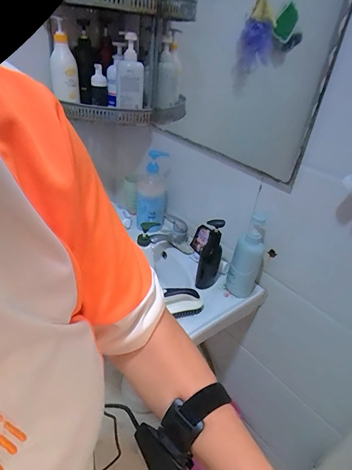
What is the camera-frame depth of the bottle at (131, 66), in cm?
90.1
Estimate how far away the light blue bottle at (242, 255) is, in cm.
78.5
